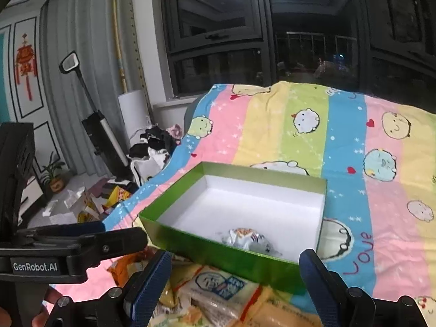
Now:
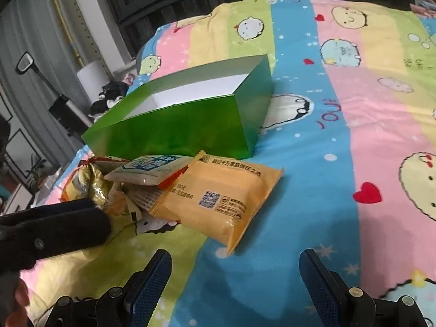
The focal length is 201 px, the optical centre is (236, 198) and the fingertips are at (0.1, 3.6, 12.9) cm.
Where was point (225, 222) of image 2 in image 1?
out of view
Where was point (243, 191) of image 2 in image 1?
out of view
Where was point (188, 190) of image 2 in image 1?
out of view
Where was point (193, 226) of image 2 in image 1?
out of view
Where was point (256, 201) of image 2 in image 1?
out of view
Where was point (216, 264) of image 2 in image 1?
out of view
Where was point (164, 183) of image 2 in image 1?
[242, 317]
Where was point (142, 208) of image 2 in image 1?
[213, 323]
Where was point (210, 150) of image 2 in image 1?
[273, 284]
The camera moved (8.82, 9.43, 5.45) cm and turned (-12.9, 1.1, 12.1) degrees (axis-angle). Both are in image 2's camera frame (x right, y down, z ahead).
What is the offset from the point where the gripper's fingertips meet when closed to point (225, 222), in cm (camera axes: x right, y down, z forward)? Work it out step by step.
Match in image 1: out of view, so can't triangulate
Depth ≈ 13.0 cm
Right of the camera = (x − centre x) × depth ÷ focal length = (225 − 236) × 13.0 ÷ 201 = -0.7 cm
Down from the camera = (y − centre y) × depth ÷ focal length = (222 − 198) × 13.0 ÷ 201 = 1.6 cm
Offset = (right, down, depth) − fingertips = (-0.7, 1.6, 13.0) − (0.1, 3.6, 12.9) = (-0.8, -2.0, 0.1) cm
Would closing now pinch that exact spot? no
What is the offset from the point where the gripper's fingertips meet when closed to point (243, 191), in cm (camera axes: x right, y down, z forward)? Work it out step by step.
Match in image 1: out of view, so can't triangulate
Depth ≈ 14.2 cm
Right of the camera = (x − centre x) × depth ÷ focal length = (243 − 236) × 14.2 ÷ 201 = 0.5 cm
Down from the camera = (y − centre y) × depth ÷ focal length = (191 − 198) × 14.2 ÷ 201 = -0.5 cm
Offset = (right, down, depth) − fingertips = (0.5, -0.5, 14.2) − (0.1, 3.6, 12.9) = (0.4, -4.1, 1.3) cm
Would closing now pinch that exact spot? no
